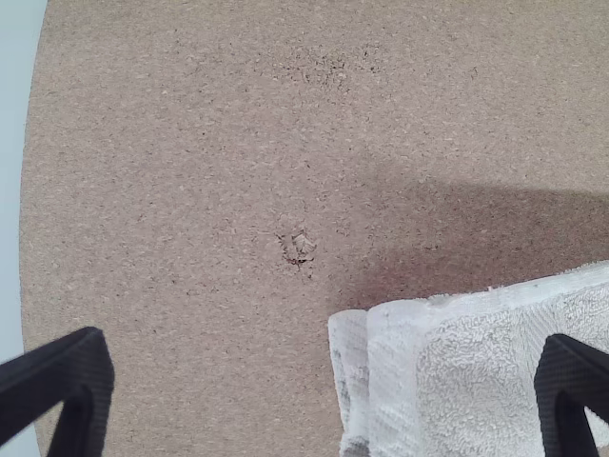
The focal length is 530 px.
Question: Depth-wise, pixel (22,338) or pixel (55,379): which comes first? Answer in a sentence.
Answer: That would be pixel (55,379).

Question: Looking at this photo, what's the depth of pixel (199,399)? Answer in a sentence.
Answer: I'd say 0.195 metres.

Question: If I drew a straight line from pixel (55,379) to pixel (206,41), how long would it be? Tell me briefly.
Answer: Roughly 0.161 metres.

